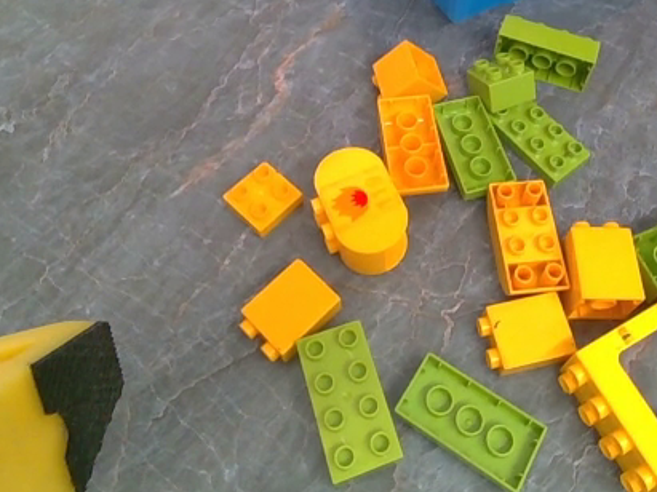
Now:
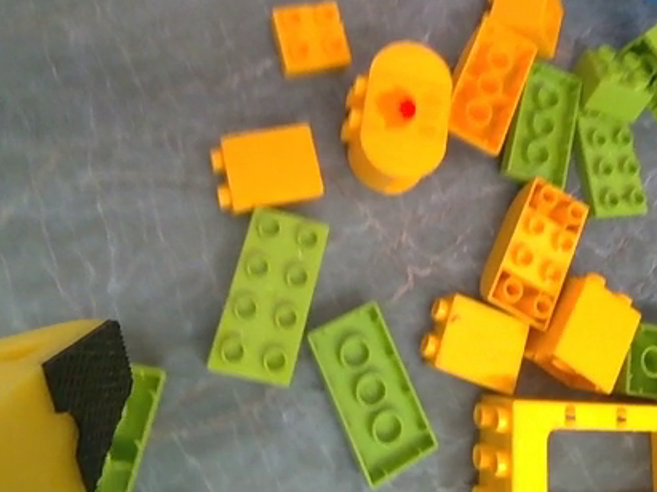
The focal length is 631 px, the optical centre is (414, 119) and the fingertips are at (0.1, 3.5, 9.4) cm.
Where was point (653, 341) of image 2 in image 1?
out of view
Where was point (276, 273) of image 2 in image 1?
[341, 378]
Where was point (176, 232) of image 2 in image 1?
[251, 402]
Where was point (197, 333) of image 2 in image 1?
[312, 466]
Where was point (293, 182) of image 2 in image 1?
[313, 307]
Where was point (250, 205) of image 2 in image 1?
[292, 344]
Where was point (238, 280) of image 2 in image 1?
[316, 402]
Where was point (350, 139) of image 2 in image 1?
[336, 248]
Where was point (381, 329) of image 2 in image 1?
[448, 370]
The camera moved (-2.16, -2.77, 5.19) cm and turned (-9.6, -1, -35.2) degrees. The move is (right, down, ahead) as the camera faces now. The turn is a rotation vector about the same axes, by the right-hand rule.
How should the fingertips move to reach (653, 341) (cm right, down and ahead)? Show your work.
Match in image 1: out of view, so can't triangulate
Depth ≈ 29.9 cm
Right of the camera = (x − centre x) × depth / focal length = (653 − 414) × 29.9 / 631 = 11.3 cm
Down from the camera = (y − centre y) × depth / focal length = (341 − 119) × 29.9 / 631 = 10.5 cm
From the fingertips = (right, down, depth) − fingertips = (11.3, 10.5, 29.9) − (0.1, 3.5, 9.4) = (11.2, 7.0, 20.5) cm
Between the fingers? no
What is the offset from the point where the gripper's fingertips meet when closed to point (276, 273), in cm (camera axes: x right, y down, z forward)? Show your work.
Match in image 1: (341, 378)
Lens distortion: small
Without the rotation = (341, 378) rotated by (9.6, 1, 35.2) degrees = (256, 187)
Shift in y = 187 − 273 = -86 px
Pixels from centre = 187 − 119 = 68 px
Depth = (focal length × move down − pixels from centre × move ahead) / shift = (631 × (-2.77) − 68 × 5.19) / (-86) = (-1747.87 − 352.92) / (-86) = -2100.79 / (-86) = 24.4 cm
Right of the camera = (x − centre x) × depth / focal length = (276 − 414) × 24.4 / 631 = -5.3 cm
Down from the camera = (y − centre y) × depth / focal length = (273 − 119) × 24.4 / 631 = 6.0 cm
From the fingertips = (right, down, depth) − fingertips = (-5.3, 6.0, 24.4) − (0.1, 3.5, 9.4) = (-5.4, 2.5, 15.0) cm
Between the fingers? no
